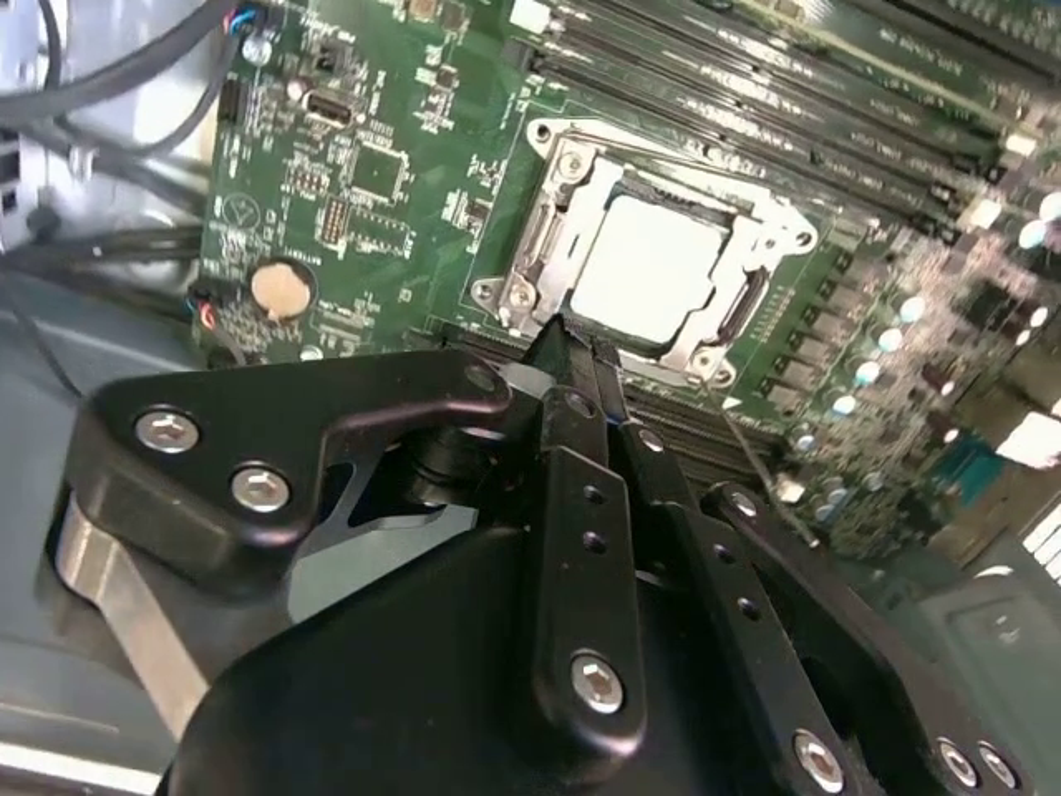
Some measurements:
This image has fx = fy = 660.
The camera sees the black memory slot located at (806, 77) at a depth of 196 mm.
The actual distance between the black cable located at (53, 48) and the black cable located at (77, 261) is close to 70 mm.
